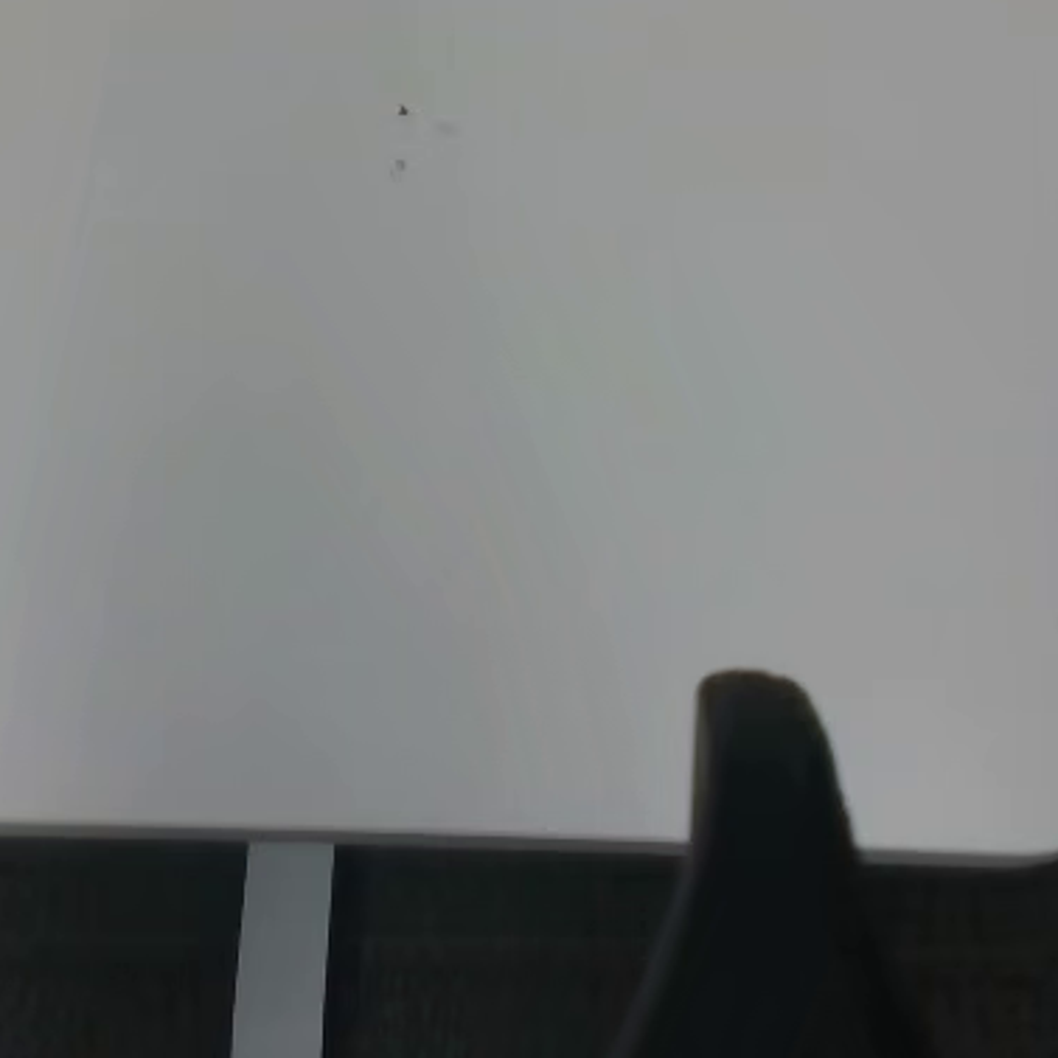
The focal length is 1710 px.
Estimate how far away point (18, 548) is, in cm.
48.5
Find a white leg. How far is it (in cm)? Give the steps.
Position in the image: (284, 933)
Edge pixels: (240, 948), (327, 954)
Span in pixels = √((327 − 240)² + (954 − 948)²) = 87 px
Actual span ≈ 6.2 cm
Depth = focal length × actual span ÷ span in pixels = 1710 × 6.2 ÷ 87 = 121.9 cm
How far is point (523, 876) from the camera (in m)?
1.262
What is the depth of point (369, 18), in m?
0.573
